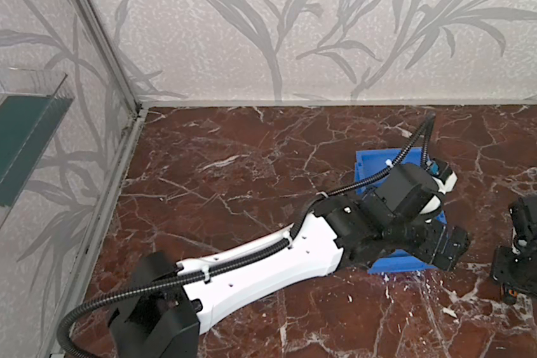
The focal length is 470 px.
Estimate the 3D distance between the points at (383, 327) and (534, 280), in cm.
28.3
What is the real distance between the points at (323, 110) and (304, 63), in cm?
13.2
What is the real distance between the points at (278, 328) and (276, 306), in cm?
4.2
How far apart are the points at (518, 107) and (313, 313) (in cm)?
76.2
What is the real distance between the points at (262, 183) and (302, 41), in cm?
35.4
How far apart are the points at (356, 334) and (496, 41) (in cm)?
75.2
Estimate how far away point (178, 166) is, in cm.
111.2
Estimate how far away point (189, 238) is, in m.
0.989
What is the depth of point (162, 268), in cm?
46.0
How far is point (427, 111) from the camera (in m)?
1.233
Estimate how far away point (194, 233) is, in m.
1.004
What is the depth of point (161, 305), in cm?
49.6
